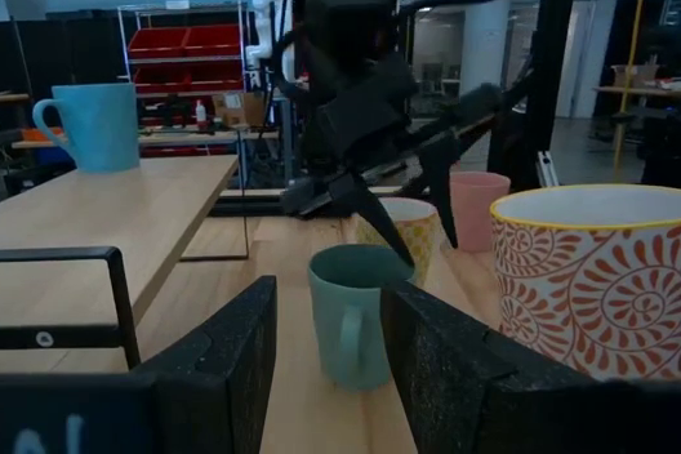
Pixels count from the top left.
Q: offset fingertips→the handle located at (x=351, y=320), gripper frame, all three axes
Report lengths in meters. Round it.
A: 0.03 m to the right / 0.10 m down / 0.15 m forward.
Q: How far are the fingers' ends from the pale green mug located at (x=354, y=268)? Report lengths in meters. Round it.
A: 0.24 m.
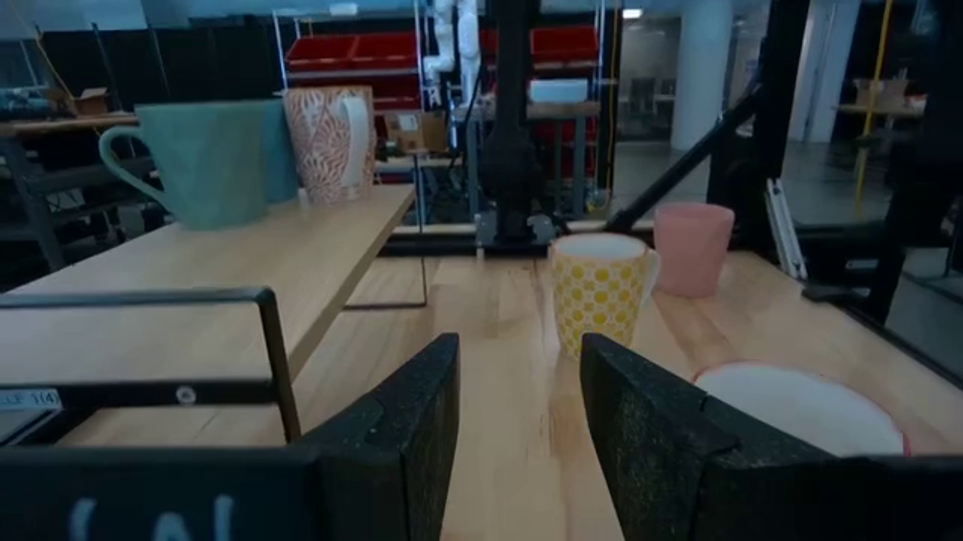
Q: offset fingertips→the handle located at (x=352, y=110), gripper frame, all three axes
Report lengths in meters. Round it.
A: 0.14 m to the left / 0.05 m up / 0.39 m forward.
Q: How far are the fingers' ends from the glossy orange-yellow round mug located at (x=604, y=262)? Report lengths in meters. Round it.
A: 0.32 m.
